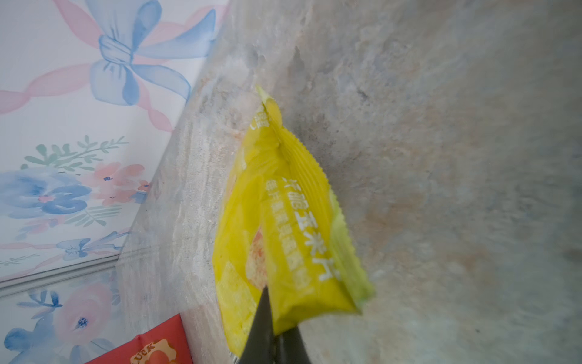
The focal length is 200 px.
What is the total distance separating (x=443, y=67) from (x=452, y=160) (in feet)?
0.133

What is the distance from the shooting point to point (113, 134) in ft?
1.017

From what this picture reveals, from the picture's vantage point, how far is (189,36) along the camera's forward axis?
244mm

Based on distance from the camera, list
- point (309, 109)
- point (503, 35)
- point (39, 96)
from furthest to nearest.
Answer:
point (39, 96) → point (309, 109) → point (503, 35)

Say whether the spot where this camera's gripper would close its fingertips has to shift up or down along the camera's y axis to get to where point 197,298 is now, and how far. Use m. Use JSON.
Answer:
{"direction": "down", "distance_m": 0.093}

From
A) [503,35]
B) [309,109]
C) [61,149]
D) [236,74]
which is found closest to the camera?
[503,35]

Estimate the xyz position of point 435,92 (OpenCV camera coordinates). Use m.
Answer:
(0.076, -0.040, 0.097)

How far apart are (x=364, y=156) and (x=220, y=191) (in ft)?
0.509

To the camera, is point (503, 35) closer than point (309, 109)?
Yes

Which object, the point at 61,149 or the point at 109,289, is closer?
the point at 61,149

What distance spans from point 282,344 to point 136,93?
1.065ft

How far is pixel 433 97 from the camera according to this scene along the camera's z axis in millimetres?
98

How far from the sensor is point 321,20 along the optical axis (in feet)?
0.448

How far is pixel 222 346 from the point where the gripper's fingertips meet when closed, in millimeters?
191

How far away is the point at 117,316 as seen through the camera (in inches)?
24.98

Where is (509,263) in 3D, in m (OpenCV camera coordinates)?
(0.095, 0.031, 0.083)

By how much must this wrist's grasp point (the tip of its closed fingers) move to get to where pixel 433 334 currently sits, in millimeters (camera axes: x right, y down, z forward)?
(79, 20, 6)

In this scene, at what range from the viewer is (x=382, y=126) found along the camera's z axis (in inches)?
4.45

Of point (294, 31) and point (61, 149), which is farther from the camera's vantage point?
point (61, 149)

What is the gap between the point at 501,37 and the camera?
83mm

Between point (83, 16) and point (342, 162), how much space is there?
273 millimetres

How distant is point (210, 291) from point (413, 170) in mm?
242

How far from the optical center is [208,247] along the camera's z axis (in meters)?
0.247

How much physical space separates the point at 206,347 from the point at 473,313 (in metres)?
0.279

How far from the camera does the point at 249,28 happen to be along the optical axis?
18.5 cm

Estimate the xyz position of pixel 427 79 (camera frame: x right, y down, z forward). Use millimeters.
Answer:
(74, -47, 99)

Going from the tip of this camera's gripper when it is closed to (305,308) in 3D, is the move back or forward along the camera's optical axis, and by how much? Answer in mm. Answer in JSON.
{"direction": "back", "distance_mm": 24}
